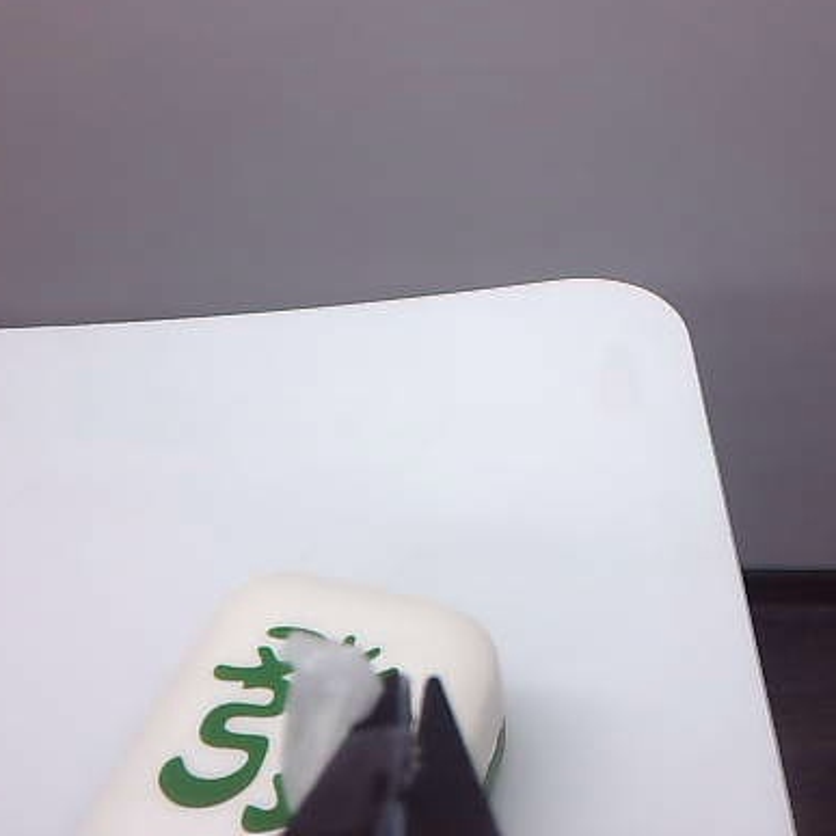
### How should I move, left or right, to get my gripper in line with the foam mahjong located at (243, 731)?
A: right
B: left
B

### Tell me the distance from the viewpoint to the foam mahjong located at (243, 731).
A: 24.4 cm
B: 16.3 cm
A

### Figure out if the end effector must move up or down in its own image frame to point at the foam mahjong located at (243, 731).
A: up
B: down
B

